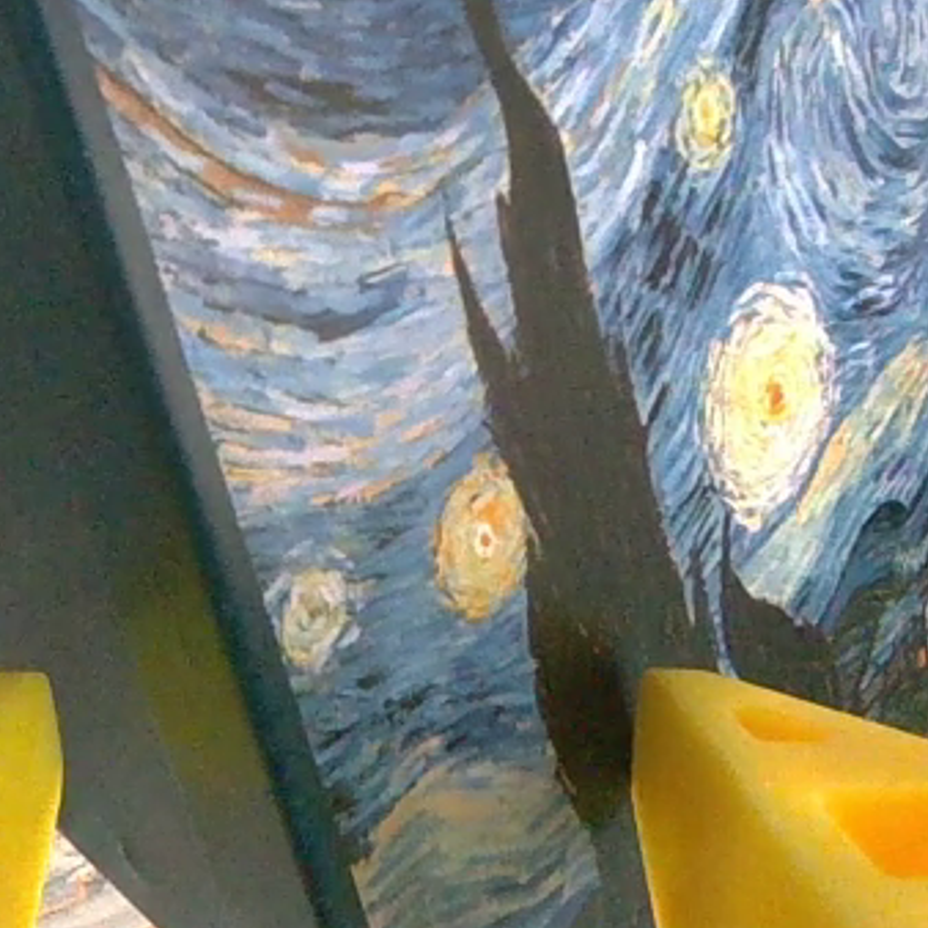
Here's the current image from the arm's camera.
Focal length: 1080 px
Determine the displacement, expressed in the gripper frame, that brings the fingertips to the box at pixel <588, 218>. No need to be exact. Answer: 0.02 m to the right, 0.04 m up, 0.01 m forward.
